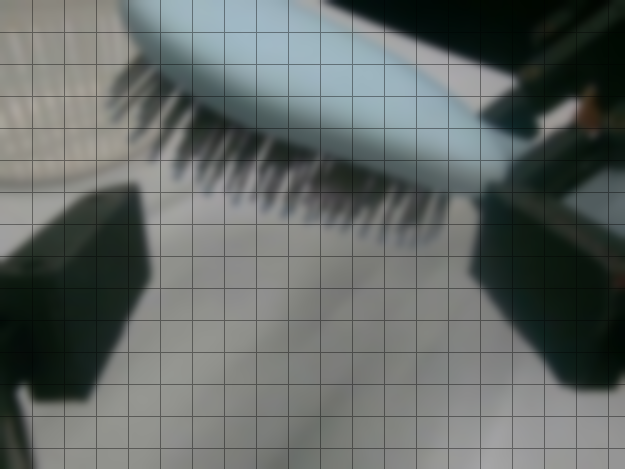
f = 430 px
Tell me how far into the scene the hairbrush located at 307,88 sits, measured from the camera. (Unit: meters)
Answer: 0.091 m.
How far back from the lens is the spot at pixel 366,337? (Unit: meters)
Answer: 0.189 m.
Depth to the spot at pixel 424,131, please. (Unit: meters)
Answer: 0.106 m.
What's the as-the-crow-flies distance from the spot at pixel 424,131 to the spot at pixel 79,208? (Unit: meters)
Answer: 0.082 m.
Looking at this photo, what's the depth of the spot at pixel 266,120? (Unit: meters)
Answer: 0.090 m.
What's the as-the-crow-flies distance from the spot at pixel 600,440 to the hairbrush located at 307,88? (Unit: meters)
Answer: 0.185 m.
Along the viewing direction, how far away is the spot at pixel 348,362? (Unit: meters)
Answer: 0.177 m.
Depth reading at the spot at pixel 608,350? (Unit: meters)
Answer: 0.075 m.
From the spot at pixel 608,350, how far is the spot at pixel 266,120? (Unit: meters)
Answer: 0.077 m.
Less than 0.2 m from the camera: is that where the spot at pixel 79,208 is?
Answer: Yep.
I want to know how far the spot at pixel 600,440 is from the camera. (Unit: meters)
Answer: 0.177 m.
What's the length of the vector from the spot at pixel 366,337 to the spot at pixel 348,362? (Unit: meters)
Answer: 0.016 m.
